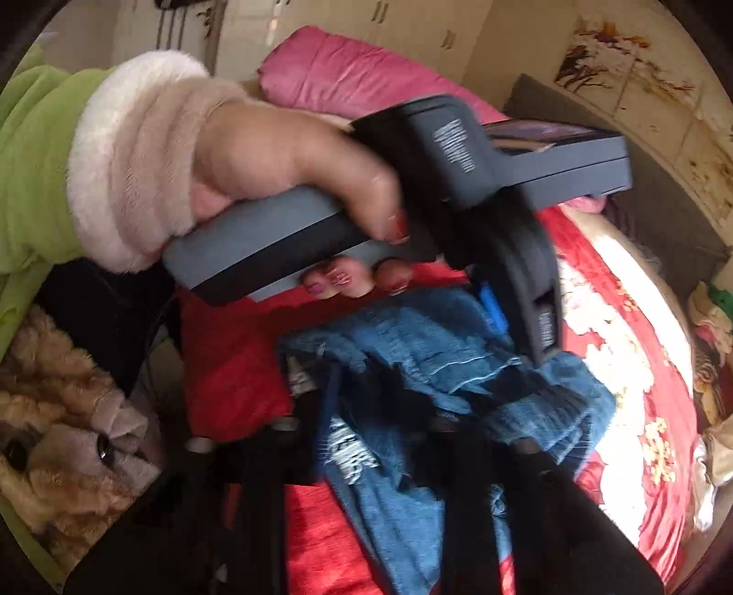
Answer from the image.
Q1. is the point at (267, 262) more distant from the lens than the point at (563, 269)
A1. no

Q2. Which of the point at (483, 147) and the point at (284, 242) is the camera farther from?
A2. point at (284, 242)

Q3. What's the depth of the point at (574, 136) in this frame (millimeters)? Digits only.
A3. 76

Q4. What is the distance between the camera and the point at (221, 286) (millimeters)? Digits only.
A4. 113

